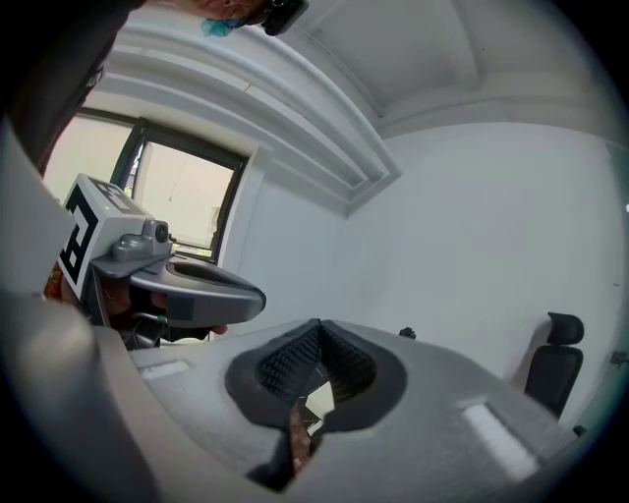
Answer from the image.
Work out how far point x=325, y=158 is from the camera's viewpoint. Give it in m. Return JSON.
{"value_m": 1.31}
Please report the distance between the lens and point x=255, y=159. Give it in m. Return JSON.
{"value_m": 0.91}
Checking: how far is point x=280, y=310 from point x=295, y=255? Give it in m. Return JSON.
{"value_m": 0.50}
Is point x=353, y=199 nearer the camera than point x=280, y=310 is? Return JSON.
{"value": false}
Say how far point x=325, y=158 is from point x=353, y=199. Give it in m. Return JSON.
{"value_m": 0.53}
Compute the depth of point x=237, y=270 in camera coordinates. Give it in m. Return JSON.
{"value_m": 0.95}
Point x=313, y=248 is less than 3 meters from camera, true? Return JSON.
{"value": true}
